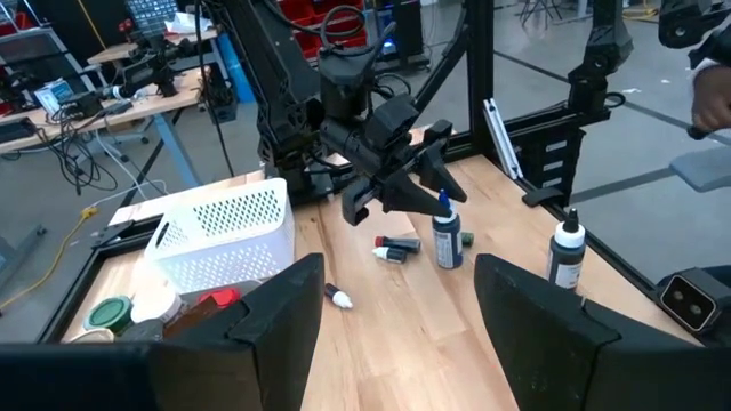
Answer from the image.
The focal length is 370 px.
Relative to the gripper, the blue-capped bottle at x=446, y=224 is on the right.
The Euclidean distance from the gripper fingertips to the basket at x=217, y=258 is 44.5 centimeters.
